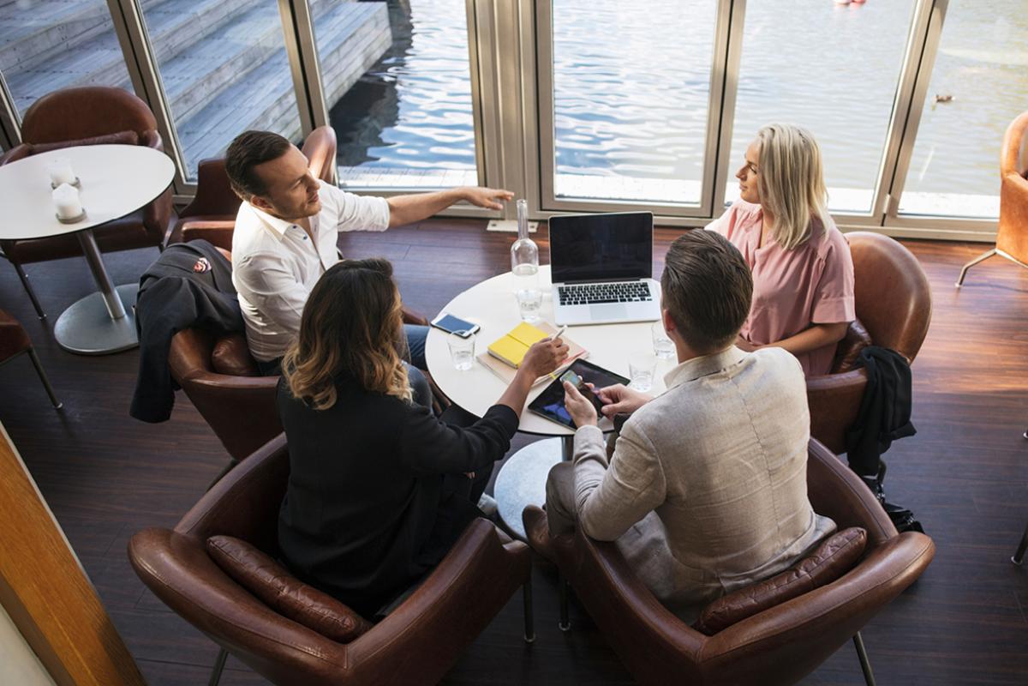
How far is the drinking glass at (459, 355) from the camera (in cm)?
234.6
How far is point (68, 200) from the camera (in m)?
3.19
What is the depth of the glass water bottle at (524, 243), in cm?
272.3
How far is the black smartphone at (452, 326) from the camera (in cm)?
250.8
